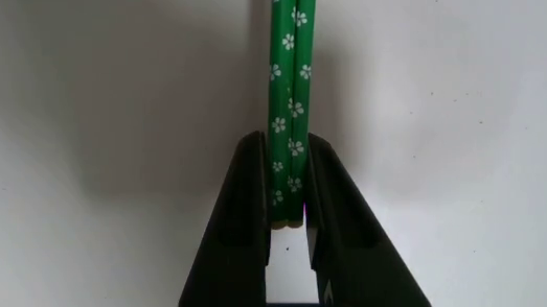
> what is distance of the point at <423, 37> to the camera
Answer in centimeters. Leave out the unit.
13
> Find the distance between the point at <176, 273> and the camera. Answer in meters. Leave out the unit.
0.14
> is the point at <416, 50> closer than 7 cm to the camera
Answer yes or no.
No
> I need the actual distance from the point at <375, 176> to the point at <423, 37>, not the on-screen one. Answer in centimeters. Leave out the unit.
6
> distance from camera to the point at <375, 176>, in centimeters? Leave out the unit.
15
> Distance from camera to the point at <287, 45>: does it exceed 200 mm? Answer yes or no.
No
